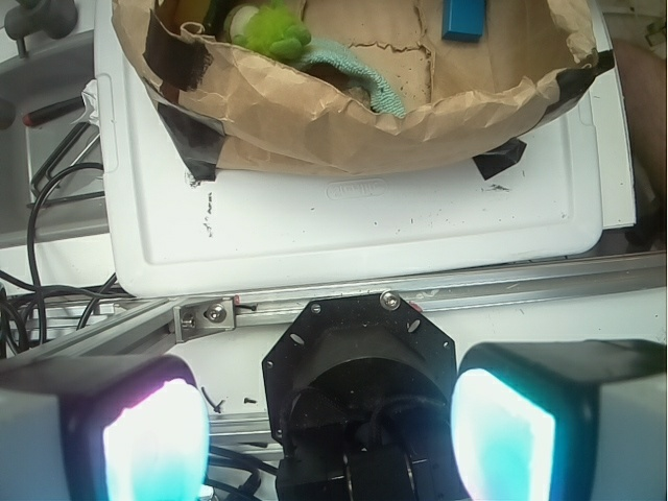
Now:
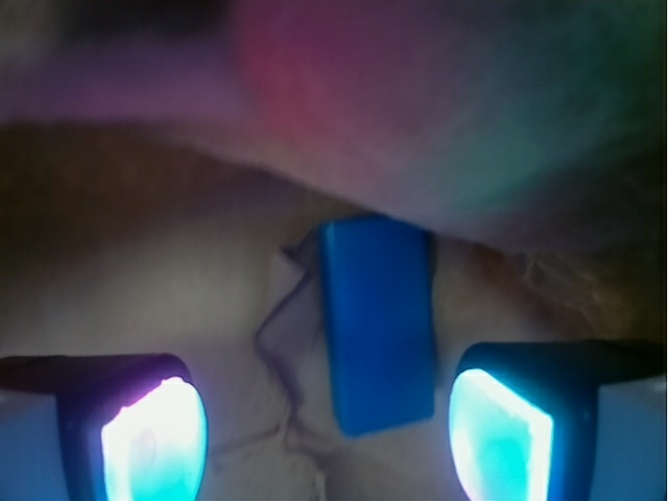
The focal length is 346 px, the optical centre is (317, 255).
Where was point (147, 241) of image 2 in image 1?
out of view
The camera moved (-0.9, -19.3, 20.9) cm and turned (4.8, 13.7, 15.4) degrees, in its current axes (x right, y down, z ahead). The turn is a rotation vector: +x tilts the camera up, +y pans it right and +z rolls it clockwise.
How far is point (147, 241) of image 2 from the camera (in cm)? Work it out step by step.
Match in image 1: out of view, so can't triangulate
Depth by eye ≈ 9.1 cm
